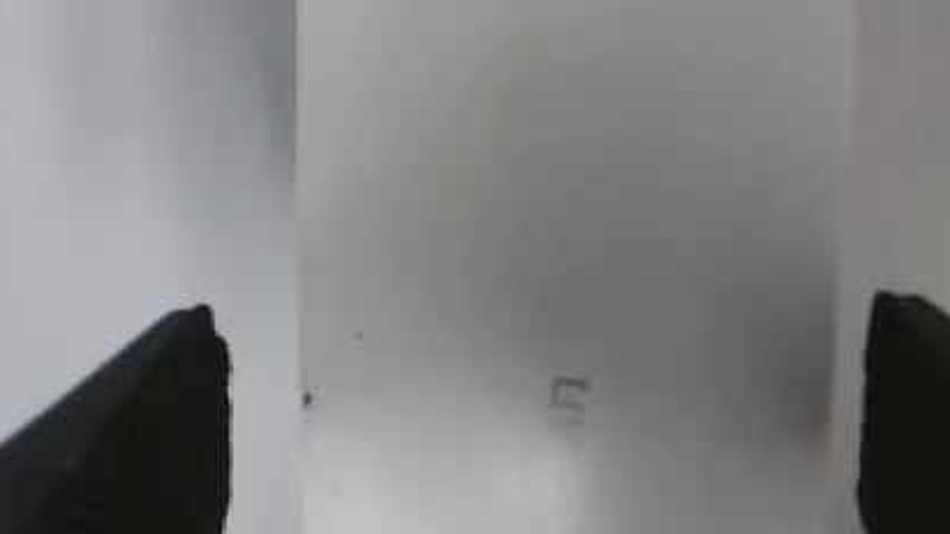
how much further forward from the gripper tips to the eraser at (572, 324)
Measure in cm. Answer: 1.0 centimeters ahead.
